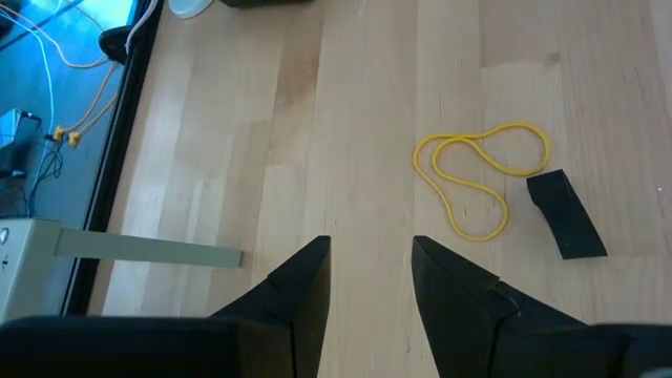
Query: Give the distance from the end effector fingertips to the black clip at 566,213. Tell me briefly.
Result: roughly 132 mm
